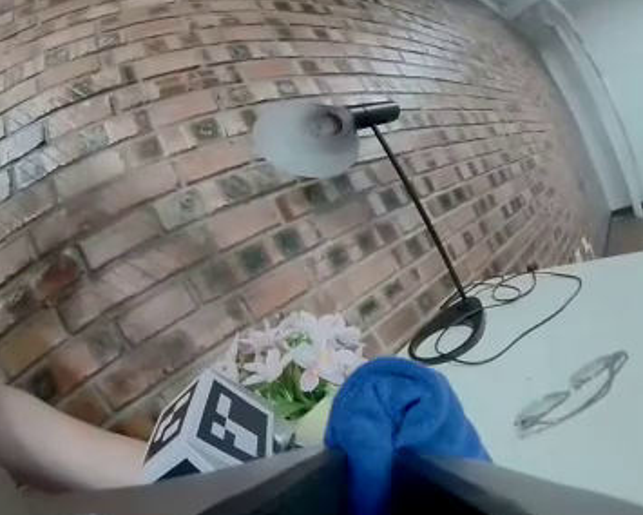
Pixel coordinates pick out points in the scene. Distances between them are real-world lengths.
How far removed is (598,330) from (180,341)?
0.574 m

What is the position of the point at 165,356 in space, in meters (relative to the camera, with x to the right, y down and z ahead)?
(-0.227, 0.132, 0.358)

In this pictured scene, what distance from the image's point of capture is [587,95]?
1918 mm

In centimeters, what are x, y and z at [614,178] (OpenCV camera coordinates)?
(307.8, -104.5, 193.9)

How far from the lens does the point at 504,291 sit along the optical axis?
49.6cm

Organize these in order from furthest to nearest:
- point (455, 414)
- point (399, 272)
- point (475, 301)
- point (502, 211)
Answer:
1. point (502, 211)
2. point (399, 272)
3. point (475, 301)
4. point (455, 414)

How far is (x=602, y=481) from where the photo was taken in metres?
0.088

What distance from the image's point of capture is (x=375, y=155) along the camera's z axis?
2.022 ft

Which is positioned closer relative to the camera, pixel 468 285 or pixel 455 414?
pixel 455 414

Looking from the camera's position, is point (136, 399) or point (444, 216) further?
point (444, 216)

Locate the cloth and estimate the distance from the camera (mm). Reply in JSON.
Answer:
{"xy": [388, 407], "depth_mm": 92}

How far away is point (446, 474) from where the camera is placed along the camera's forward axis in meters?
0.062

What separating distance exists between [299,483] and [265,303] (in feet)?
1.245

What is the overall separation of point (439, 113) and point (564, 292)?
2.221 feet

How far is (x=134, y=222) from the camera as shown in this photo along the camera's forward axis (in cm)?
38.7

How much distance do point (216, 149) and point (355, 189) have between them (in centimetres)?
27.4

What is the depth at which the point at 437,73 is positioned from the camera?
854 millimetres

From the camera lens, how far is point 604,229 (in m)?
1.755
